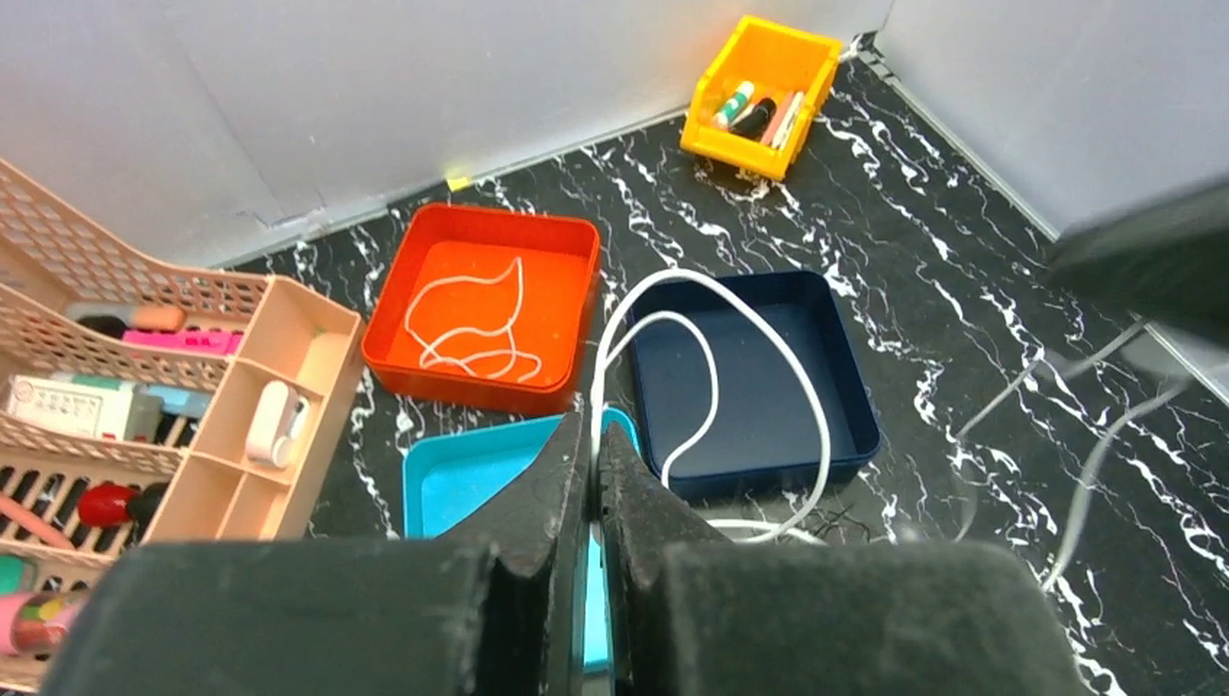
1. For moving the orange tray at pixel 467,242 to the yellow bin at pixel 778,57, state the direction in the image: up or down.
up
2. hey, in this photo is the dark blue tray at pixel 778,442 on the left or right side of the orange tray at pixel 467,242?
right
3. The yellow bin at pixel 778,57 is where the orange tray at pixel 467,242 has to end up. Which way does it move, left or right?
right
4. Quick check: is the orange tray at pixel 467,242 narrow enough for fingers that open to 80 mm? (yes/no)
no
5. Which way does the yellow bin at pixel 778,57 have to go in the picture to reach the dark blue tray at pixel 778,442? Up or down?
down
